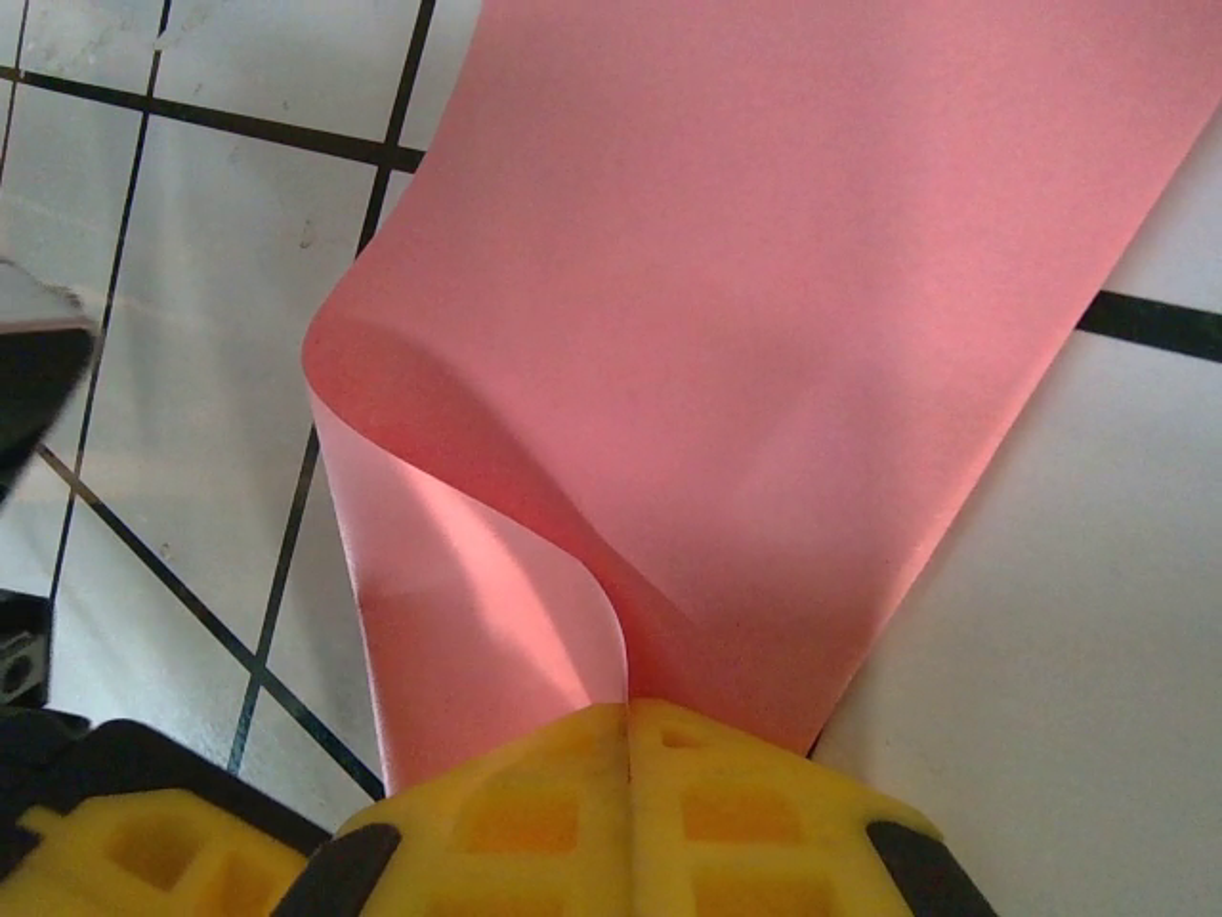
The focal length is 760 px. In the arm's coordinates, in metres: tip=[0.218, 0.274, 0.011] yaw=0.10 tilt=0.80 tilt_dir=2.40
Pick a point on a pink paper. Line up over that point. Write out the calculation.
Pink paper: at (715, 297)
Spot straight below the gripper: (640, 739)
Gap right in the image: about 0.013 m
Gap up in the image: about 0.054 m
Image right, in the arm's axes = (cos(yaw), sin(yaw)) = (cos(0.10), sin(0.10)) = (0.995, 0.100)
Image up, in the arm's axes = (-sin(yaw), cos(yaw)) = (-0.100, 0.995)
Move = gap right * image right + gap up * image up = 0.013 * (0.995, 0.100) + 0.054 * (-0.100, 0.995) = (0.008, 0.055) m
New position = tip + move = (0.218, 0.274) + (0.008, 0.055) = (0.226, 0.329) m
Distance to move = sqrt(0.008^2 + 0.055^2) = 0.056 m
Lined up already (within 0.02 m)? 0.056 >= 0.02, so no
